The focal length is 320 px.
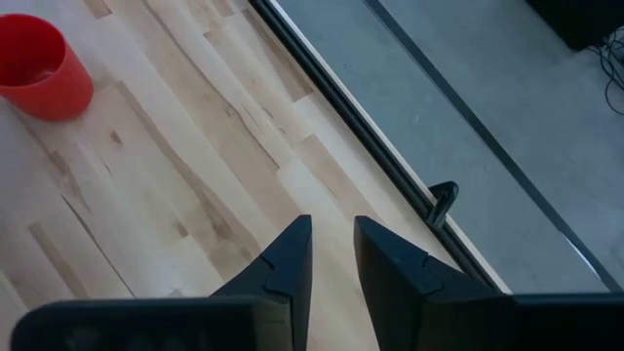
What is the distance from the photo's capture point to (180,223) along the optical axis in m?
0.394

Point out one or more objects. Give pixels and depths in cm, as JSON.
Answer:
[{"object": "red cup", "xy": [41, 63], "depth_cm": 38.5}]

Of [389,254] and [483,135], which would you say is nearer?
[389,254]

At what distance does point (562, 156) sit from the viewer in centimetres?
174.0

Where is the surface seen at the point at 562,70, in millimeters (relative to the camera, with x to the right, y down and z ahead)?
(1550, -641, 1941)

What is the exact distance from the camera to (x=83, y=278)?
352 millimetres

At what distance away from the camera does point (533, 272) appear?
58.51 inches

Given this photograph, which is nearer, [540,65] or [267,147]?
[267,147]

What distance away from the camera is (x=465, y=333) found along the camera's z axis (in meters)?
0.049

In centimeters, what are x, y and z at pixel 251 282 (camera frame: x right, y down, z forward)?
(-1.2, 2.1, 6.2)

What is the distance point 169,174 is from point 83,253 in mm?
128

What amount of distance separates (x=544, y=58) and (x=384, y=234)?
2.438 meters

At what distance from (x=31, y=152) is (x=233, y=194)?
239mm

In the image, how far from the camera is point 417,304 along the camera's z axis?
0.210 feet

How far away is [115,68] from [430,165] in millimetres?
1372

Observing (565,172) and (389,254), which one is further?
(565,172)

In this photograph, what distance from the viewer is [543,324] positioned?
3.7cm

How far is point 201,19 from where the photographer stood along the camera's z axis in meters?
0.481
